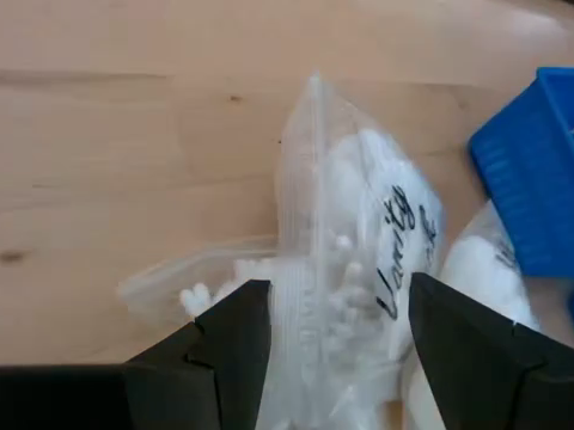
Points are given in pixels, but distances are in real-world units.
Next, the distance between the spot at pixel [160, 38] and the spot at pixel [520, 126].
Around 179 millimeters, point to point.
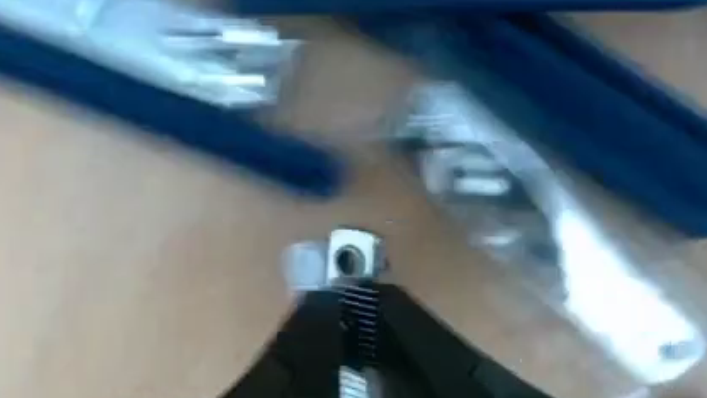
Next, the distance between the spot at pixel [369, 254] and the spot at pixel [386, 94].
Around 32 millimeters, point to point.
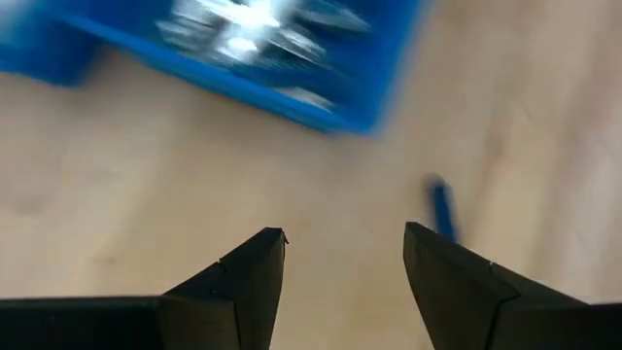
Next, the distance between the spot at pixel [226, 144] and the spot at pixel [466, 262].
Around 155 millimeters, point to point.
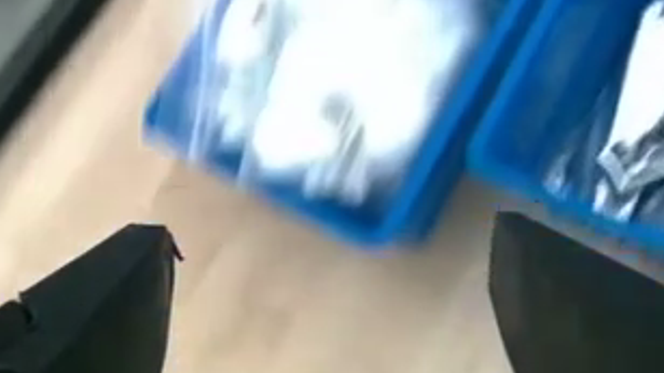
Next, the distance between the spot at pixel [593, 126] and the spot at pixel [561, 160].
Around 18 millimeters, point to point.
